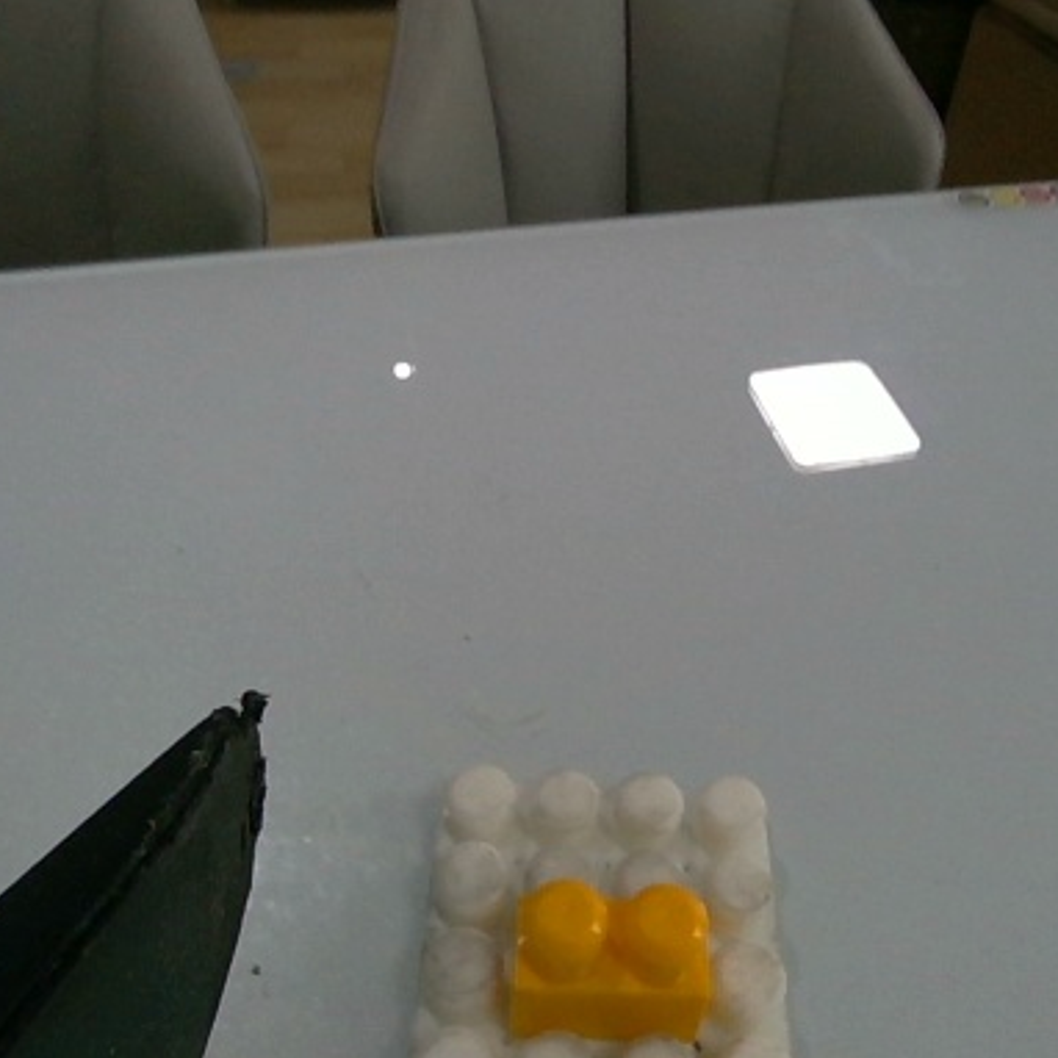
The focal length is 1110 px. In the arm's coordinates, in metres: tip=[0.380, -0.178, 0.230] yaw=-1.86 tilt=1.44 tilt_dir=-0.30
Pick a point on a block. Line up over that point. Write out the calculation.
Block: at (613, 965)
Going straight down, the gripper lands: below the picture
Offset right in the picture ≈ 0.031 m
Offset up in the picture ≈ 0.109 m
Picture right, in the arm's axes = (cos(yaw), sin(yaw)) = (cos(-1.86), sin(-1.86)) = (-0.285, -0.958)
Picture up, in the arm's axes = (-sin(yaw), cos(yaw)) = (0.958, -0.285)
Move = offset right × picture right + offset up × picture up = 0.031 × (-0.285, -0.958) + 0.109 × (0.958, -0.285) = (0.096, -0.061) m
New position = tip + move = (0.380, -0.178) + (0.096, -0.061) = (0.476, -0.239) m
Distance to move = √(0.096² + (-0.061)²) = 0.114 m
Lined up already (within 0.02 m)? 0.114 ≥ 0.02, so no
